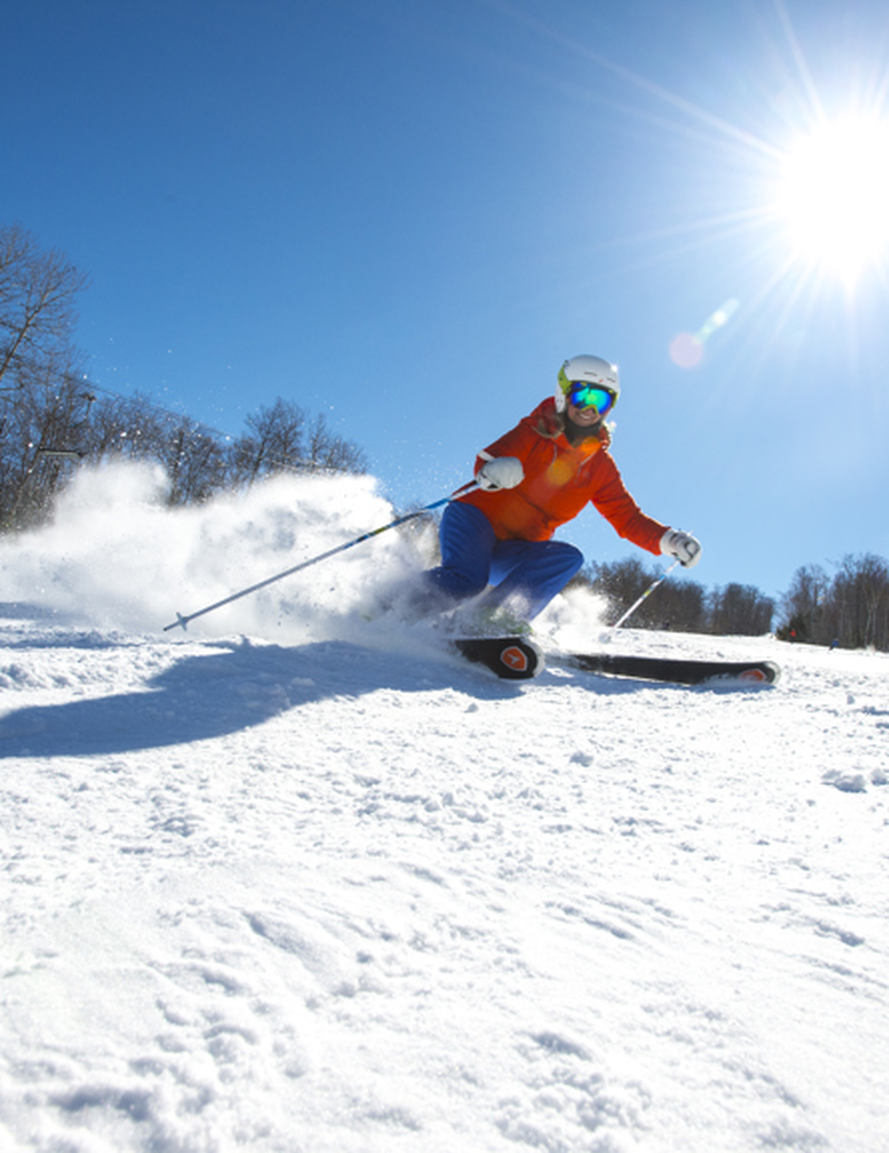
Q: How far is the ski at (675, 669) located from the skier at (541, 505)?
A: 0.77m
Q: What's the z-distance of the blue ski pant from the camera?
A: 2.80m
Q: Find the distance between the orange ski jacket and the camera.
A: 2.80m
